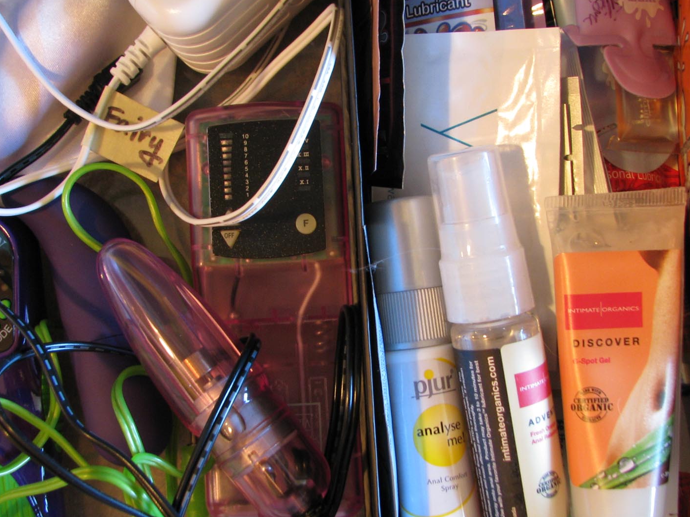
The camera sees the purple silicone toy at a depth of 265 mm.
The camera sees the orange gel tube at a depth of 225 mm.
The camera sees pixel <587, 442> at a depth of 226 mm.
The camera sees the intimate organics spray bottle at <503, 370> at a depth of 223 mm.
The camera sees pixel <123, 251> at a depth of 245 mm.
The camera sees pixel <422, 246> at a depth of 231 mm.
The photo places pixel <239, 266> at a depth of 263 mm.
